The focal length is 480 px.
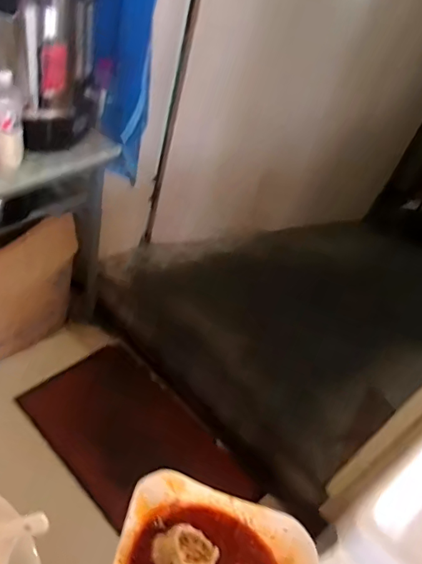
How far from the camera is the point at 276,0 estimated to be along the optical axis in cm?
173.3

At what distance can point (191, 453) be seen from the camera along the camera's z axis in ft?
5.718

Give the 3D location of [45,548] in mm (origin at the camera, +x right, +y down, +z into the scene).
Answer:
(-611, 995, 1630)

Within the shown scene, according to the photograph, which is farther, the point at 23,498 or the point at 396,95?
the point at 396,95

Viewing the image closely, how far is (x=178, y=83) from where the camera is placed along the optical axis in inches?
67.87

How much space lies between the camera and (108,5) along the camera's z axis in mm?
1243

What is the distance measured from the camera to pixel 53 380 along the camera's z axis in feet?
6.026

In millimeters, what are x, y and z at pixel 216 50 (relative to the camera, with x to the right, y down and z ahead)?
(-3, -753, 1728)

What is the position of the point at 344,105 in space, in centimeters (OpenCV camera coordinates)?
(48.5, -66.0, 208.1)

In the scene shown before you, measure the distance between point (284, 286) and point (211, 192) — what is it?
1.606ft

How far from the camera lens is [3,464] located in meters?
1.660

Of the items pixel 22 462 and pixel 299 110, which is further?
pixel 299 110

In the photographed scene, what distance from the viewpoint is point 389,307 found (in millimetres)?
1945

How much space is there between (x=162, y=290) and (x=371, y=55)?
1.140 m

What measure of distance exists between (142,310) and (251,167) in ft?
2.407

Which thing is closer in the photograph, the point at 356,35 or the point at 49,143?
the point at 49,143

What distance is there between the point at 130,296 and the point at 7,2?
111.7cm

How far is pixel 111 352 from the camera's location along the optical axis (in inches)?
76.79

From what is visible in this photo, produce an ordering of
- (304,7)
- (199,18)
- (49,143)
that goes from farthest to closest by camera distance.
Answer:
(304,7), (199,18), (49,143)

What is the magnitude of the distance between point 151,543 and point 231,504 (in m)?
0.087

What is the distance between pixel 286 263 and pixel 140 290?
24.18 inches

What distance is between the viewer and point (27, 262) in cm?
154.5

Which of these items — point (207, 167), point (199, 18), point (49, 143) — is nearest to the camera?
point (49, 143)
